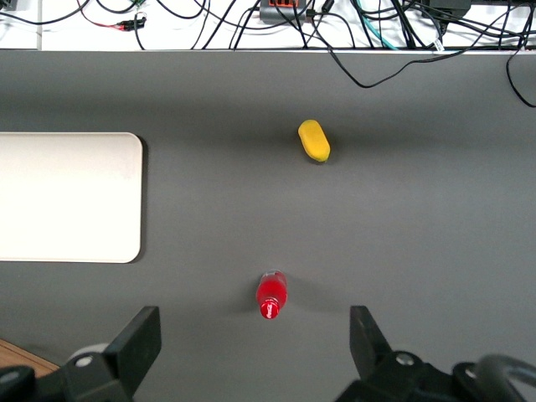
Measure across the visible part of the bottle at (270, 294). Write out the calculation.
Physical span ≈ 5.0 cm
Opposite edges: (256, 294), (286, 294)
Apparent span = 286 − 256 = 30 px
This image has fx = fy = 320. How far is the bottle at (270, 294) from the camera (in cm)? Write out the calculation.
Depth = focal length × physical span / apparent span = 320 × 5.0 / 30 = 53.3 cm
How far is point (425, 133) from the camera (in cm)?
65.2
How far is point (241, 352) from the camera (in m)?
0.646
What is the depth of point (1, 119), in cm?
67.4
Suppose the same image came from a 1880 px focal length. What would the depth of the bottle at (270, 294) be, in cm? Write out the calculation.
Depth = focal length × physical span / apparent span = 1880 × 5.0 / 30 = 313.3 cm
